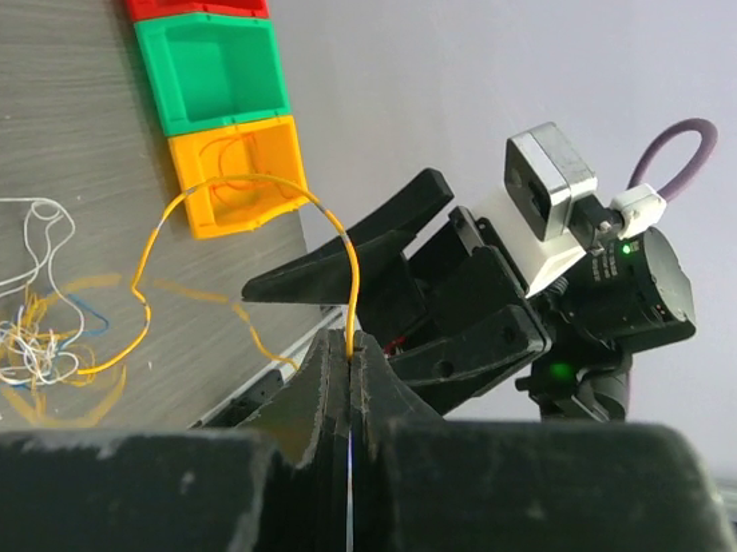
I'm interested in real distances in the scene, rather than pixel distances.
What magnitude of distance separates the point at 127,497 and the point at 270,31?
0.726 metres

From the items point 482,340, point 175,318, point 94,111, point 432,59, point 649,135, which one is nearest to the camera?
point 482,340

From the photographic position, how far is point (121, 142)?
553 mm

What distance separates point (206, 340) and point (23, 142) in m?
0.300

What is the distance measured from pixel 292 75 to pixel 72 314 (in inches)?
20.40

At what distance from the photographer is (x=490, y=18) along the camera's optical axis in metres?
0.697

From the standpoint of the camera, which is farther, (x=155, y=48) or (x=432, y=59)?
(x=432, y=59)

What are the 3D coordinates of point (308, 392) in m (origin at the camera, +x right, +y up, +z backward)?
(-0.011, -0.021, -0.093)

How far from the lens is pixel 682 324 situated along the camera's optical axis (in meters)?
0.297

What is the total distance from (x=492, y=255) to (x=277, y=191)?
0.511m

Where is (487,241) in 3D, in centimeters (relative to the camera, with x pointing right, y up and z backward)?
(6.3, 1.8, -28.0)

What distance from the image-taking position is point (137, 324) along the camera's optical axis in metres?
0.564

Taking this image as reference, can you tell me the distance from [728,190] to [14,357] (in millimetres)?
800

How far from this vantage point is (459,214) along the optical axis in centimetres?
28.5

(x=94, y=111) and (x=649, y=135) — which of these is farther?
(x=649, y=135)

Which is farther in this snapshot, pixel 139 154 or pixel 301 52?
pixel 301 52

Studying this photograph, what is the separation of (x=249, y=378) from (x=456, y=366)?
536 millimetres

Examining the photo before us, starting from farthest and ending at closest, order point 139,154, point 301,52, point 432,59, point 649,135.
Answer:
point 301,52 → point 432,59 → point 649,135 → point 139,154

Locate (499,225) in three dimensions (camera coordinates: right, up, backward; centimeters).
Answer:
(6.9, 2.7, -27.6)

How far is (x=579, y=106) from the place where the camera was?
2.256 ft

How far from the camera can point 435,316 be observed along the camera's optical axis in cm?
28.3

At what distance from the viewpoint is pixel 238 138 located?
2.136 feet

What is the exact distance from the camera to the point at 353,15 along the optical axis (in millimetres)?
767
